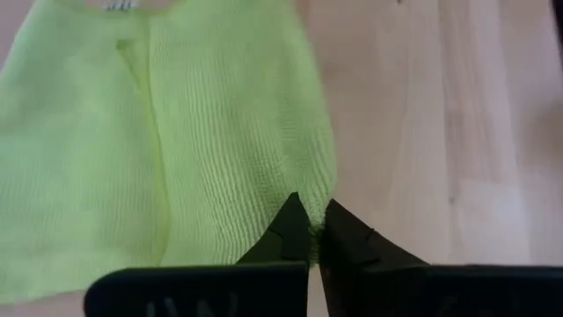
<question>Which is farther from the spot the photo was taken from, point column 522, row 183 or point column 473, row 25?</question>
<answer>point column 473, row 25</answer>
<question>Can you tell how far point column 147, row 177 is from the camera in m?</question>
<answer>0.150</answer>
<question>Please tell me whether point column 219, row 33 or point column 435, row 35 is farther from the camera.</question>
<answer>point column 435, row 35</answer>
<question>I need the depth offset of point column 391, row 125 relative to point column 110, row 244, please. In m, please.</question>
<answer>0.035</answer>
